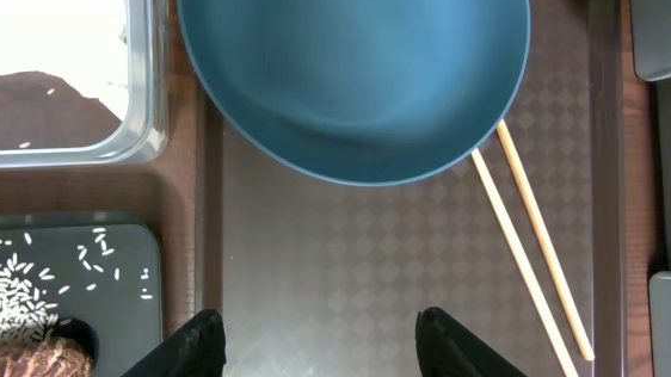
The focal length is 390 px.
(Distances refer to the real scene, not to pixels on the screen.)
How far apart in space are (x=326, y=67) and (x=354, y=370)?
20.0 cm

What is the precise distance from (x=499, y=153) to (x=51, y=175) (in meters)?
0.292

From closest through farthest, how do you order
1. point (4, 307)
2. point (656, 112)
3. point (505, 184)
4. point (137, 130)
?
1. point (137, 130)
2. point (4, 307)
3. point (505, 184)
4. point (656, 112)

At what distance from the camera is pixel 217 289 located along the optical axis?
23.6 cm

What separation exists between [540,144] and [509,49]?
0.081 m

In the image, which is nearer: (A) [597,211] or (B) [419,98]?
(B) [419,98]

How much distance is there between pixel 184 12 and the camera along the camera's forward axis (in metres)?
0.207

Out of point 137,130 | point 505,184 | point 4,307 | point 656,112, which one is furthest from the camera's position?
point 656,112

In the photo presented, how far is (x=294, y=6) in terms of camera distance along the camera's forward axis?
0.254m

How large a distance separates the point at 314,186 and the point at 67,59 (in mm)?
157

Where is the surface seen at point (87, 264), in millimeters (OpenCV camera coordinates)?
(-145, 44, 220)

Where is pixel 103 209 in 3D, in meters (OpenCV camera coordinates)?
(-0.139, 0.013, 0.226)

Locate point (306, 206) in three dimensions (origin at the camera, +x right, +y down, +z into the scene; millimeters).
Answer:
(-19, 12, 250)

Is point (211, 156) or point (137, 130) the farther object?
point (211, 156)

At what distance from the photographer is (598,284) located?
11.69 inches

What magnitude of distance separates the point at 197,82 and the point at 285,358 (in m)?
0.183

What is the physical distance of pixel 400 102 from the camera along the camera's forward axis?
267mm

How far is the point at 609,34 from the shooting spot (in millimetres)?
306

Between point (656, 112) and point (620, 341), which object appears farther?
point (656, 112)

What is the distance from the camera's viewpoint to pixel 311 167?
21.6 cm

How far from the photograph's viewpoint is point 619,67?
30.5cm

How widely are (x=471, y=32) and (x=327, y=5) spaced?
10.2 cm

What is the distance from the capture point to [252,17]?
246 millimetres
